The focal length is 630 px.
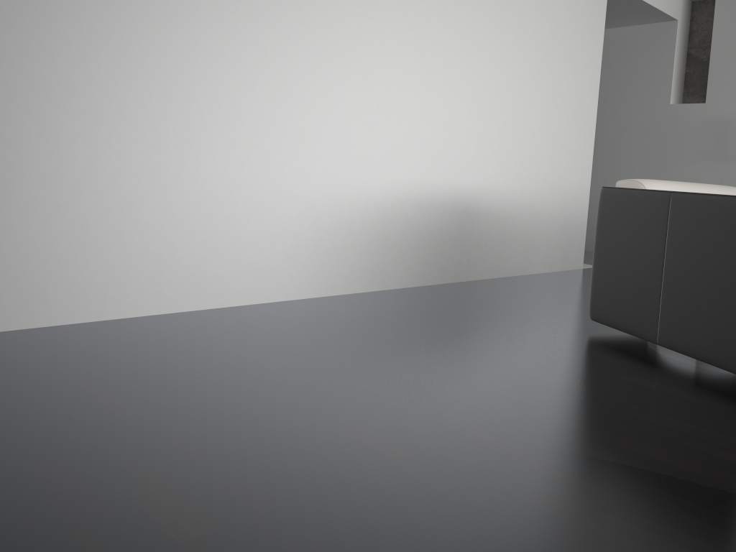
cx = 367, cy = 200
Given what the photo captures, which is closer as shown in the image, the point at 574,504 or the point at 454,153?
the point at 574,504

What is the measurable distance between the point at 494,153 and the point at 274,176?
67.9 inches

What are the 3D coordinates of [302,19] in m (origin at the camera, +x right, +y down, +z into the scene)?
(-0.31, -0.85, 2.97)

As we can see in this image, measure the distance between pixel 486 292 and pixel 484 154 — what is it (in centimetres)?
90

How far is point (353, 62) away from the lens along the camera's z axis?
3.21 metres

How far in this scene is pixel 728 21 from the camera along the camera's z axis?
5.60 metres

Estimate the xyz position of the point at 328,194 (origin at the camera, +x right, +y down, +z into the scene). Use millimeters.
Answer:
(-196, -28, 3166)

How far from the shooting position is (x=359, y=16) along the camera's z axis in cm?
320

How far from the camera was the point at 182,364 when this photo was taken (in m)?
2.00

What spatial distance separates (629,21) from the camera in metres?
6.06

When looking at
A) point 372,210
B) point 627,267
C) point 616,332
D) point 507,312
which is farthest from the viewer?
point 372,210

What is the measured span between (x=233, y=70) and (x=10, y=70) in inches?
34.3

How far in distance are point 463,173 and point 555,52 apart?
4.28 ft

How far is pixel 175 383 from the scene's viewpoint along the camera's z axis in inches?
71.8

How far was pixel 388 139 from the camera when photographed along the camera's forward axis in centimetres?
342

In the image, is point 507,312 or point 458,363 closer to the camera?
point 458,363

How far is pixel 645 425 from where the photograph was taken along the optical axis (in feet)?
5.78

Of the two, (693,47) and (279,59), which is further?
(693,47)

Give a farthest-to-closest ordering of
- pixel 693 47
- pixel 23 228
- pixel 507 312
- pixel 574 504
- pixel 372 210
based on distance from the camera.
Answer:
pixel 693 47
pixel 372 210
pixel 507 312
pixel 23 228
pixel 574 504

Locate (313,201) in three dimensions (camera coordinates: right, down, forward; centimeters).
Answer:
(-27, 1, 310)

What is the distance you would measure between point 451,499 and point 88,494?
0.71 meters

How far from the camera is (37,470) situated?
1277 mm

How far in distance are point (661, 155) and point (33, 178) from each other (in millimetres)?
5467
